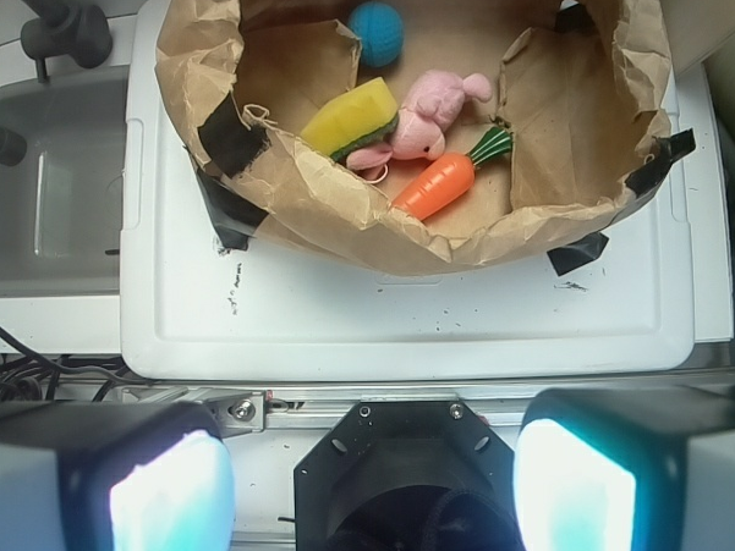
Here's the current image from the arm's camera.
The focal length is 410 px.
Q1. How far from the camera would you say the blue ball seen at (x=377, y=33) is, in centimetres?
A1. 25.9 centimetres

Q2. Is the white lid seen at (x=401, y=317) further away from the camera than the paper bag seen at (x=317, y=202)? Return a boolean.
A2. true

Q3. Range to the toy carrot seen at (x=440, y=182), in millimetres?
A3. 266 millimetres

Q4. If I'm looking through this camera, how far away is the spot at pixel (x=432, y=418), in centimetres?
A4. 26.0 centimetres

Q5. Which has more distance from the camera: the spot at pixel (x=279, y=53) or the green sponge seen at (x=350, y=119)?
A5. the spot at pixel (x=279, y=53)

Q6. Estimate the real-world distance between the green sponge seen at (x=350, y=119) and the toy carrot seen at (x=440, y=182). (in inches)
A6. 2.8 inches

